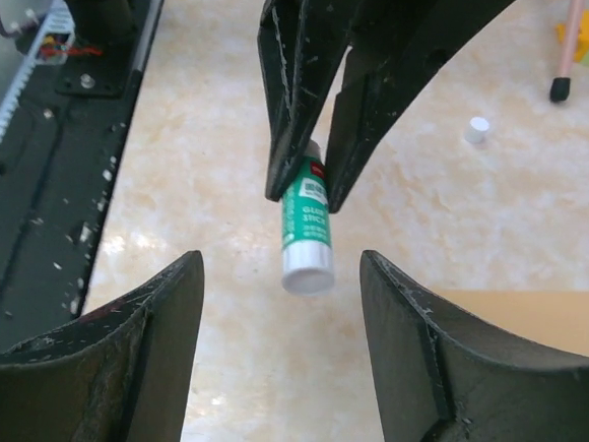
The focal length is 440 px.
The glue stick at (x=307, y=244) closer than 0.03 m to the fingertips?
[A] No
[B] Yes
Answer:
B
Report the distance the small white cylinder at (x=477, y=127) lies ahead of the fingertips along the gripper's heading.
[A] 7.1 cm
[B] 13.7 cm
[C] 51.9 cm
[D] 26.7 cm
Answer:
D
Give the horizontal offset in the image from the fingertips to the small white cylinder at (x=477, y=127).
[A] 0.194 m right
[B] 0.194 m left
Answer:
A
